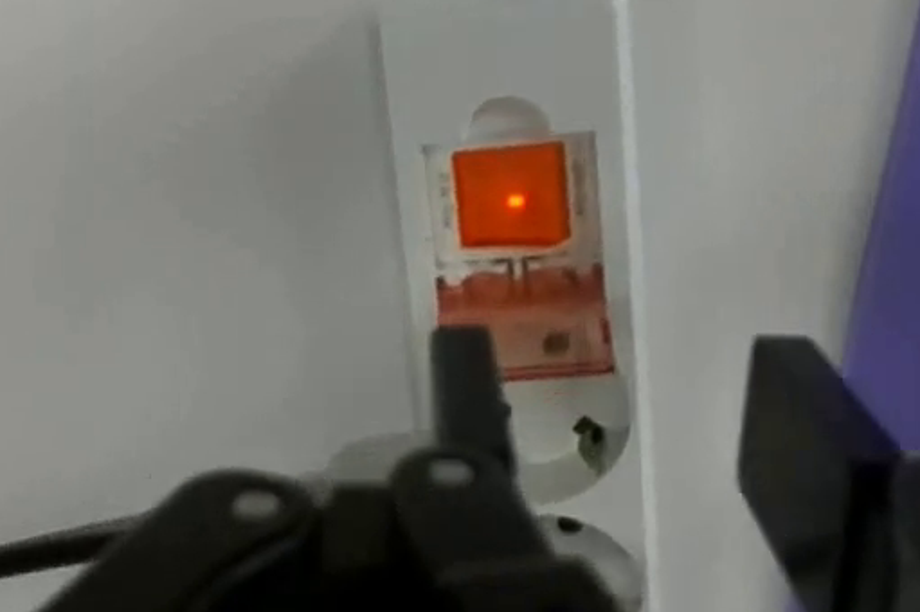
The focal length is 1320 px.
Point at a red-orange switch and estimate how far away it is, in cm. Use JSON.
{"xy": [514, 215], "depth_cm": 25.8}
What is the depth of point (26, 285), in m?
0.31
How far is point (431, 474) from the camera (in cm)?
12.6
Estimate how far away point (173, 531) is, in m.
0.12
